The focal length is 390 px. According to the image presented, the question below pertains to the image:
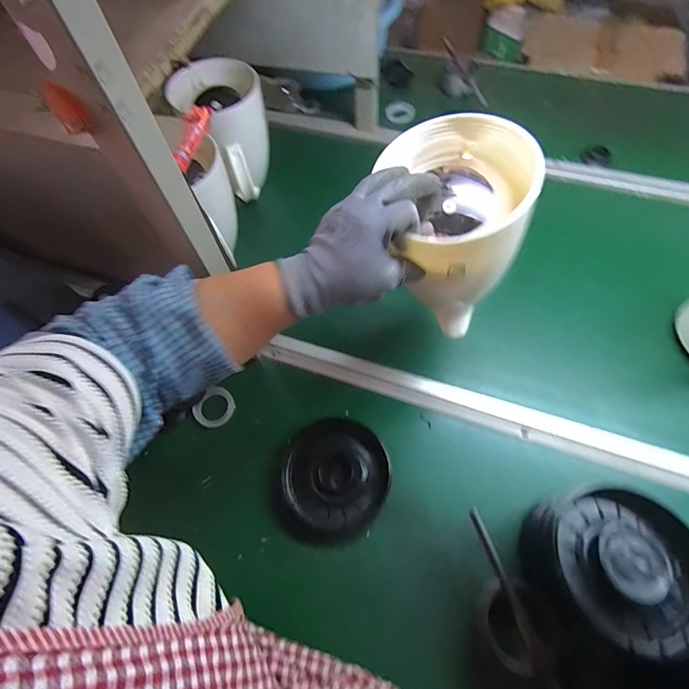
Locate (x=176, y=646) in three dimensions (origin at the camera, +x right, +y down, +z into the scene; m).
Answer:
(-0.098, 0.176, 0.226)

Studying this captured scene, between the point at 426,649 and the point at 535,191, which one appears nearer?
the point at 535,191

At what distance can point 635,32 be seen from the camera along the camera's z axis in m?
1.086

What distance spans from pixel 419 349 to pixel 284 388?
23.2 centimetres

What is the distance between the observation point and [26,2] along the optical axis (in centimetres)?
21.9

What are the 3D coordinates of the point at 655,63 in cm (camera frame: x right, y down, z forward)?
(86.5, -78.3, 107.6)

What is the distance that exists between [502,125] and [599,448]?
0.426 metres

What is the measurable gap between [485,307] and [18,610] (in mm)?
621

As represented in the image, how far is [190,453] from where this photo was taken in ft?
1.817

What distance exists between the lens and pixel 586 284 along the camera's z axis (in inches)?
23.91

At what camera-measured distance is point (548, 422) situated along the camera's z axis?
0.537 m

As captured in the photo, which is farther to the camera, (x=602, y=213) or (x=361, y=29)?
(x=361, y=29)

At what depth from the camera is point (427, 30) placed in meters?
2.027

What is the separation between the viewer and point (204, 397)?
1.839 feet

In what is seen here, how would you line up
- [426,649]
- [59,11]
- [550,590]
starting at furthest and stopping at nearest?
[426,649]
[550,590]
[59,11]

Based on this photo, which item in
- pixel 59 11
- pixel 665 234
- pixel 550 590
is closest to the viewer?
pixel 59 11

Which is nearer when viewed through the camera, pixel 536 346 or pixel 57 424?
pixel 57 424

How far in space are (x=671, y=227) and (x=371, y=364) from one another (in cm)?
47.4

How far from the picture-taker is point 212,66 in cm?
60.1

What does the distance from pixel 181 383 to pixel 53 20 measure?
0.249m

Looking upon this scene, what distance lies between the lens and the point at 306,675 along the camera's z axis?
0.378 meters

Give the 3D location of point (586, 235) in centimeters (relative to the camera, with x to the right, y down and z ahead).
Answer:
(37.6, -16.9, 60.1)

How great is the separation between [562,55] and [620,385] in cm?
110.0
